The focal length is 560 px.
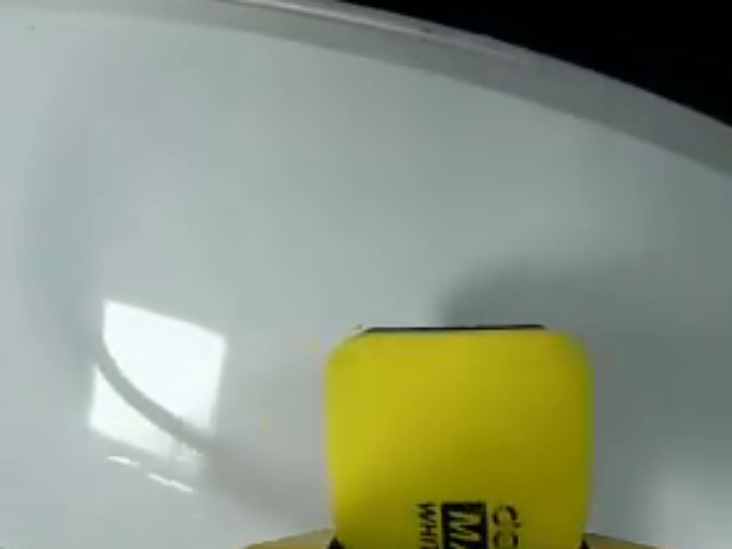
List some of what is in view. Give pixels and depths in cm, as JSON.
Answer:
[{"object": "eraser", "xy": [461, 539], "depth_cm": 9.0}, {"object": "white board", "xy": [107, 238], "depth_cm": 17.2}]

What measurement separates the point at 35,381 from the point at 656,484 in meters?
0.215

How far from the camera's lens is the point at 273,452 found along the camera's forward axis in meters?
0.163

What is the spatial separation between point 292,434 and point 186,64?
123 millimetres

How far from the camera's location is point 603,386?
0.498 ft

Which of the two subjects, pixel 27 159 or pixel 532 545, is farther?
pixel 27 159

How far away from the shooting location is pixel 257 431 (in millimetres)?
164

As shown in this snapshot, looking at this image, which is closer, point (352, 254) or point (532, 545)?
point (532, 545)

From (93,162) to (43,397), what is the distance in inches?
3.29

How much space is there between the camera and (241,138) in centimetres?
16.6

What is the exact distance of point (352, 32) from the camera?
0.534 ft

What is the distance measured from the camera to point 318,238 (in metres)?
0.163

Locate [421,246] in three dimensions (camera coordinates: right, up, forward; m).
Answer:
(0.016, 0.008, 0.159)

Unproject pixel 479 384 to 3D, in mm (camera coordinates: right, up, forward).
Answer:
(19, -19, 93)

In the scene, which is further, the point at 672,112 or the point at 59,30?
the point at 59,30

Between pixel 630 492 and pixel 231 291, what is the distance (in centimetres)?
13.8

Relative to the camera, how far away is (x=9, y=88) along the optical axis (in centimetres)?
17.9

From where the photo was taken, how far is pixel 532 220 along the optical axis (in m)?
0.155
